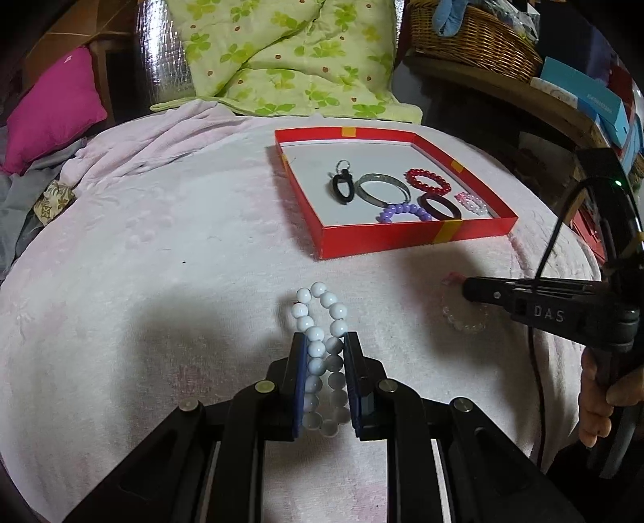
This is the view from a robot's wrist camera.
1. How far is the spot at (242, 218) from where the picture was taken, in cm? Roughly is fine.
24 cm
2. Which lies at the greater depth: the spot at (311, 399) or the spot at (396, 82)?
The spot at (396, 82)
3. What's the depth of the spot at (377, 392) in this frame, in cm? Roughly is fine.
8 cm
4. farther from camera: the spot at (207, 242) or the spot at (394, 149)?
The spot at (394, 149)
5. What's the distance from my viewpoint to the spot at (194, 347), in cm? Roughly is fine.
15 cm
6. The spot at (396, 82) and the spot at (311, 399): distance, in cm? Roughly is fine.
115 cm
